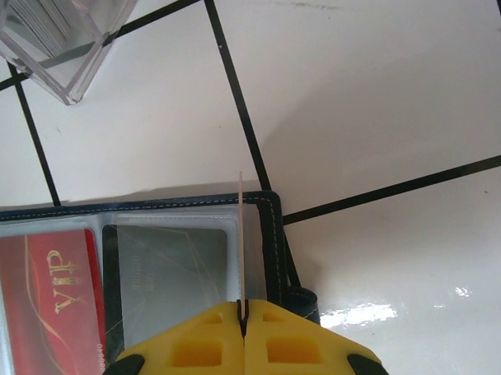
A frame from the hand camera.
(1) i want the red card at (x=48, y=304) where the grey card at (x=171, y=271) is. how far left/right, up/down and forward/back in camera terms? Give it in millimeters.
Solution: 61 mm right, 19 mm up, 17 mm back
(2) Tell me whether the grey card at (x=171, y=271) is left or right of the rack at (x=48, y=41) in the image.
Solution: right
